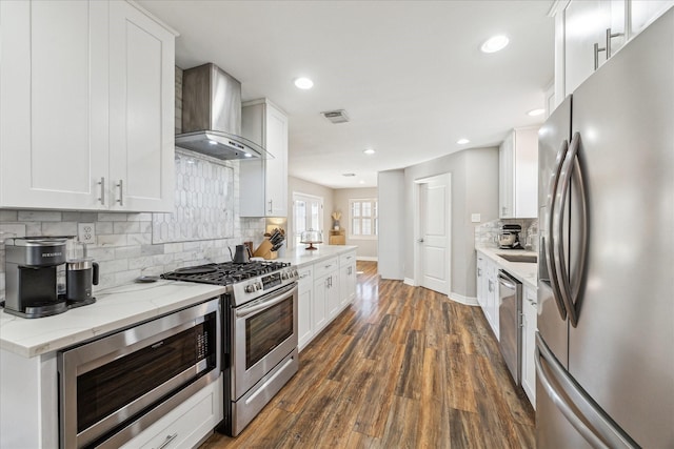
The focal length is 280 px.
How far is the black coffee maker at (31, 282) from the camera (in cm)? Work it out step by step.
Edge pixels: (37, 237), (37, 316)
Real size ~ 32.4 cm
Size in pixels = 316 - 237 = 79 px
Depth = focal length * real size / size in pixels = 280 * 32.4 / 79 = 114.8 cm
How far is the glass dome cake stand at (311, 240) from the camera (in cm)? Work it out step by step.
Edge pixels: (300, 239), (322, 240)
Real size ~ 31.1 cm
Size in pixels = sqrt((322 - 300)**2 + (240 - 239)**2) = 22 px
Depth = focal length * real size / size in pixels = 280 * 31.1 / 22 = 395.8 cm
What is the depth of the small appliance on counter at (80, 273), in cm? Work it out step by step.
Edge pixels: (82, 242), (82, 305)
Real size ~ 28.7 cm
Size in pixels = 305 - 242 = 63 px
Depth = focal length * real size / size in pixels = 280 * 28.7 / 63 = 127.6 cm
